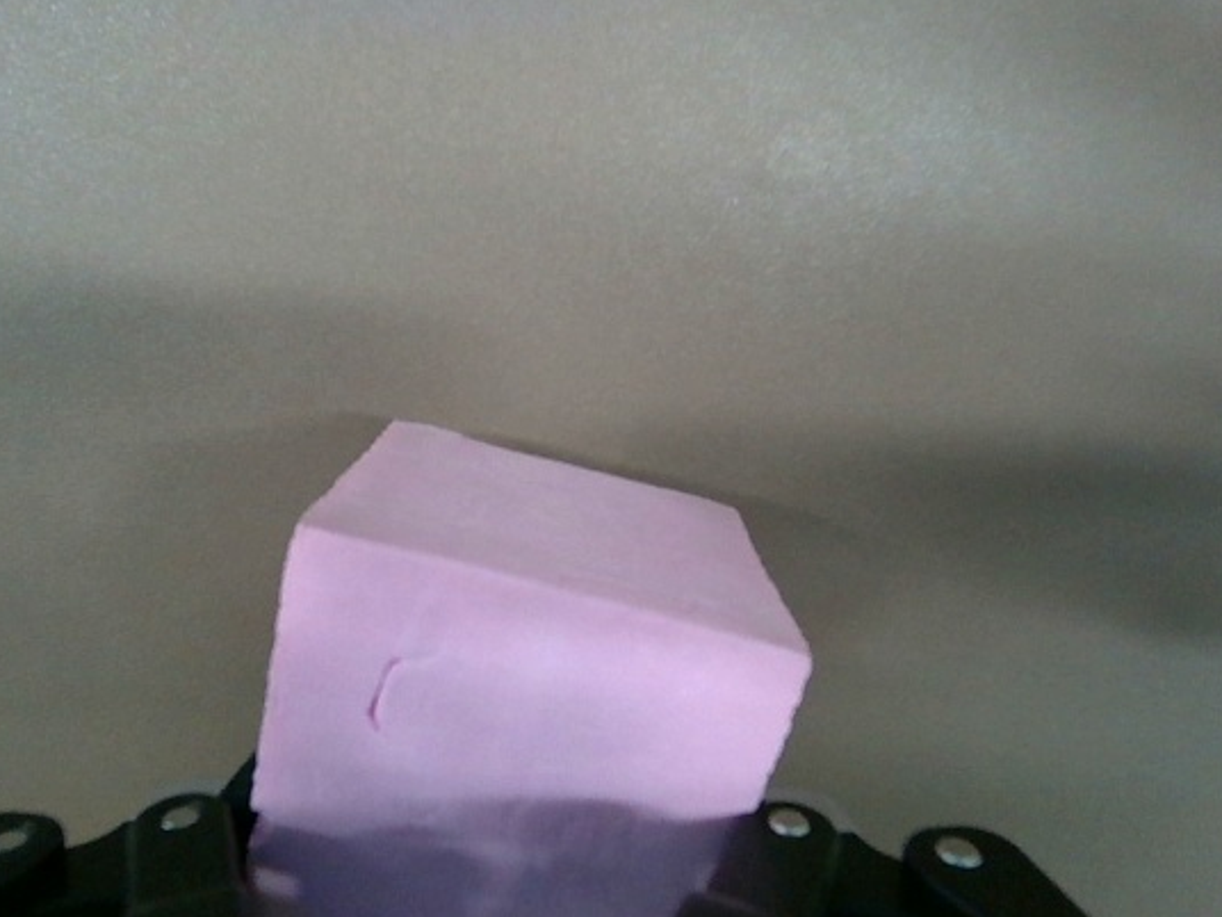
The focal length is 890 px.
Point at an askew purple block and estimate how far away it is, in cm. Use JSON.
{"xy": [539, 676], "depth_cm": 10.7}
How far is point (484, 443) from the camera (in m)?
0.178
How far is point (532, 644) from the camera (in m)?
0.107
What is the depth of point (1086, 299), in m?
0.183
